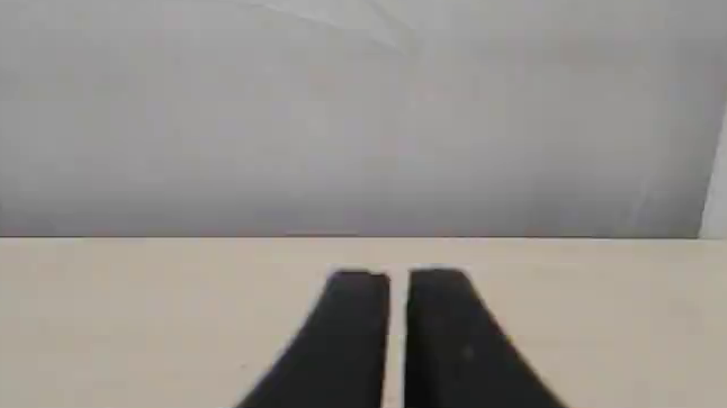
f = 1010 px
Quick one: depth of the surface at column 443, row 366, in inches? approx. 3.6 in
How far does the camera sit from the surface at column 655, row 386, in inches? approx. 21.5 in
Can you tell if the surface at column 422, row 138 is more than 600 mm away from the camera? yep
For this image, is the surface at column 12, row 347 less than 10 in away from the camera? nope
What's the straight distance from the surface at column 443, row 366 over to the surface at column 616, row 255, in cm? approx. 62.7 cm
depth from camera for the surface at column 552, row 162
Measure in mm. approx. 746 mm
